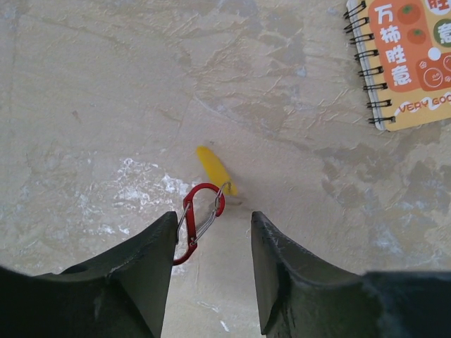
(1) A vertical line sweeps across the photo from left to right. Which does it reach last, the spiral notebook or the yellow-tagged key at (x=215, y=169)?
Solution: the spiral notebook
(2) Sweeping the gripper from the image's left edge toward its right edge, which object does it meet first, the yellow-tagged key at (x=215, y=169) or the spiral notebook?
Solution: the yellow-tagged key
(3) Sweeping upward from the bottom border of the picture, would the yellow-tagged key at (x=215, y=169) be reached after the spiral notebook?
Solution: no
